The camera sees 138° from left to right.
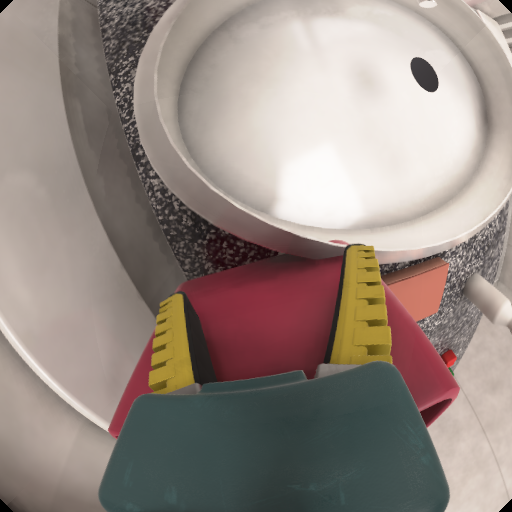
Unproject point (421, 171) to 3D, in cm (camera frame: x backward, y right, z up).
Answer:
(-25.1, 26.8, 13.7)

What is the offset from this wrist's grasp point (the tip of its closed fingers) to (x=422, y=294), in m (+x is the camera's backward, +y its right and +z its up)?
(-0.182, 0.317, -0.054)

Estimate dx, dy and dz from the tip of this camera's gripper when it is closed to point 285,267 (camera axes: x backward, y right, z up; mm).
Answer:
(-72, 23, 10)

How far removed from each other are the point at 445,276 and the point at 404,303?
11.0 centimetres

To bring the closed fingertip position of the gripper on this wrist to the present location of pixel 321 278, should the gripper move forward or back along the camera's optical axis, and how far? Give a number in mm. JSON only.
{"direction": "forward", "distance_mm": 35}

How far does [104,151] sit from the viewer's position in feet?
1.15

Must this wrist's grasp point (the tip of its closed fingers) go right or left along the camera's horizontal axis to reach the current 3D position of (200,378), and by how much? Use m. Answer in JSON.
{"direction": "left", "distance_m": 0.027}

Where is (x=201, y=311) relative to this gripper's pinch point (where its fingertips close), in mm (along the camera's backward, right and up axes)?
(-48, -57, -30)

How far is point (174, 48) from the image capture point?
0.15 m

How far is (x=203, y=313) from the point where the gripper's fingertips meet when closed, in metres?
0.08

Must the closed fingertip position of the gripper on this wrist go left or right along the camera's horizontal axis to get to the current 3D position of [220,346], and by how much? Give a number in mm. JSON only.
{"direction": "left", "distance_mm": 32}

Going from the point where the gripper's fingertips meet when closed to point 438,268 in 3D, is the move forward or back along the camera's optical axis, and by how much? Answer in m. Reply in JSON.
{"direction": "forward", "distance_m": 0.157}

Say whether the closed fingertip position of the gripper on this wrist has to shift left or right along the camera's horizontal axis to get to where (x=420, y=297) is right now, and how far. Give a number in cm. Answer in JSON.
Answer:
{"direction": "right", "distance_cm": 31.5}

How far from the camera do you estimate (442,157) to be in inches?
9.26

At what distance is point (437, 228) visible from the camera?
9.44 inches

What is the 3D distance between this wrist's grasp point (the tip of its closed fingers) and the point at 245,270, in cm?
9.6

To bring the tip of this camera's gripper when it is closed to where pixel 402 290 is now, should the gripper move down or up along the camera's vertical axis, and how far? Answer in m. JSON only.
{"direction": "down", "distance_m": 0.041}

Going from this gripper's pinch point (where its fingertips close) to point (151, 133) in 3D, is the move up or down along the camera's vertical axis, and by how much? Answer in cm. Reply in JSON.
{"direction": "up", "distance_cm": 12.7}

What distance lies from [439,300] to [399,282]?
154 millimetres

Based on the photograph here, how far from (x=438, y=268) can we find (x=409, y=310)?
0.10 meters
